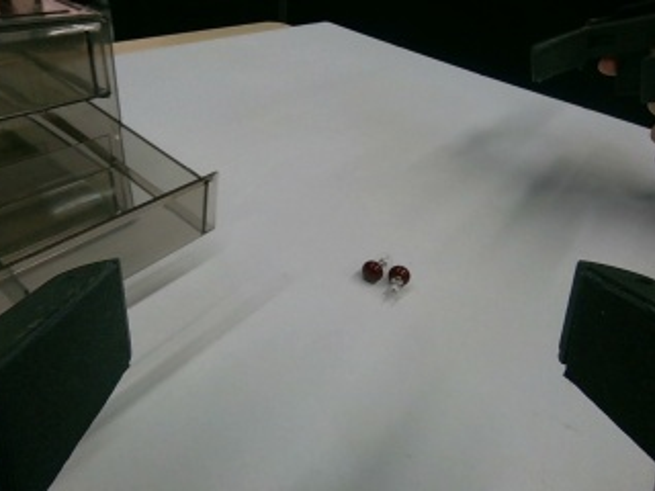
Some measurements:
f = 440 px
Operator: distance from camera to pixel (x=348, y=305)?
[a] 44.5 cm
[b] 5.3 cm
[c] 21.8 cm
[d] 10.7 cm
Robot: [c] 21.8 cm
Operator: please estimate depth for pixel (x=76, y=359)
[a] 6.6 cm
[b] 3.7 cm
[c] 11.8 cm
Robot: [a] 6.6 cm
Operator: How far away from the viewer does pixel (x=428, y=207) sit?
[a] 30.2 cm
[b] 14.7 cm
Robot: [a] 30.2 cm
